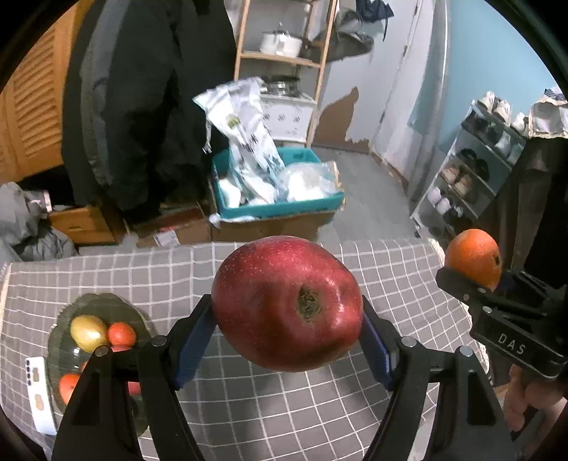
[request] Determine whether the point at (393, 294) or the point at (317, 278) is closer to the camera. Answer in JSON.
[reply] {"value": "point at (317, 278)"}
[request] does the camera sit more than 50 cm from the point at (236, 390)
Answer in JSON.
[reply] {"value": false}
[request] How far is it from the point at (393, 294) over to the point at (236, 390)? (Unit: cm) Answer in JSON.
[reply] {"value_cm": 35.2}
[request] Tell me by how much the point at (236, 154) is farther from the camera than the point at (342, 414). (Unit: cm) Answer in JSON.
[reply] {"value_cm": 28.1}
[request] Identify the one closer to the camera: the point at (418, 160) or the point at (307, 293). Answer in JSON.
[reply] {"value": "point at (307, 293)"}
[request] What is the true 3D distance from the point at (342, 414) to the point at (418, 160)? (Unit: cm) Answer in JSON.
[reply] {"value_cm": 160.4}
